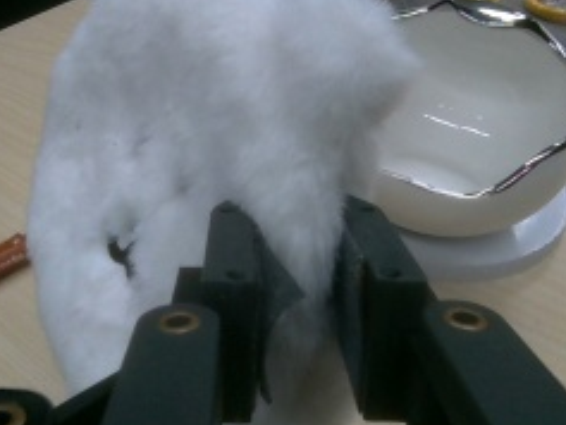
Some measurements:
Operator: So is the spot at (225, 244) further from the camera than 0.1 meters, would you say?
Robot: No
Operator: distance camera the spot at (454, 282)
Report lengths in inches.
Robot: 11.8 inches
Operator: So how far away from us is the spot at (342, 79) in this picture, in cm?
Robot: 8.6 centimeters
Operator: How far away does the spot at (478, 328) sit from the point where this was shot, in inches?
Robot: 2.8 inches
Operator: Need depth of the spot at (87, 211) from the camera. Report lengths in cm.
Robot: 13.8 centimeters
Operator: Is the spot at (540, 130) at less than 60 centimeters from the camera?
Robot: Yes
